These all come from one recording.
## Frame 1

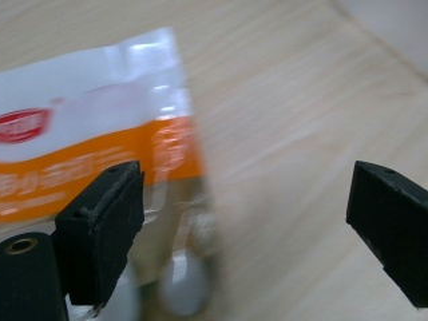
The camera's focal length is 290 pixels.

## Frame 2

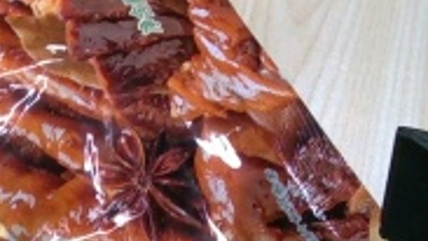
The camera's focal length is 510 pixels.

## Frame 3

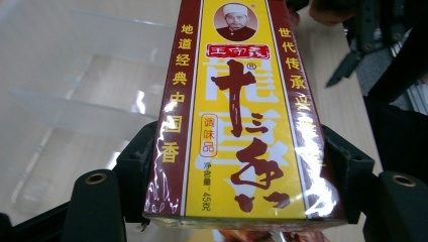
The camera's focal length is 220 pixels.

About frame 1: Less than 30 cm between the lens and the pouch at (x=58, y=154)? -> Yes.
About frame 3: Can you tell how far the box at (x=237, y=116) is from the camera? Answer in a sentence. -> I'd say 9 cm.
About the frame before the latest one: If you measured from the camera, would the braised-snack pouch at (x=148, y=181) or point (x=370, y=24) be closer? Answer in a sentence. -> The braised-snack pouch at (x=148, y=181) is the nearer one.
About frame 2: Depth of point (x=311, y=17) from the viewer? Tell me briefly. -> Approximately 19 cm.
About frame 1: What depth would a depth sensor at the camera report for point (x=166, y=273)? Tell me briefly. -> About 15 cm.
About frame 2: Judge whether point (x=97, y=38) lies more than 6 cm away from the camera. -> Yes.
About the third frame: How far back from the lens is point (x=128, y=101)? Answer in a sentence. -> Point (x=128, y=101) sits about 24 cm away.
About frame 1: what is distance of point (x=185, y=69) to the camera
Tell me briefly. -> Depth: 22 cm.
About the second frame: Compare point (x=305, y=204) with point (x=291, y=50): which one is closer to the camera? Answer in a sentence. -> It looks like point (x=305, y=204) is nearer.
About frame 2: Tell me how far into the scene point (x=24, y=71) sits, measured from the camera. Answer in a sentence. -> I'd say 13 cm.
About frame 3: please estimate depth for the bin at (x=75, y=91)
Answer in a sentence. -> It's 24 cm away.
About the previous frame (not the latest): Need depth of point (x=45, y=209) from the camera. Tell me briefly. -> Roughly 12 cm from the viewpoint.
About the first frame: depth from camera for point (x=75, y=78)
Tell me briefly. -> Looks like 19 cm.
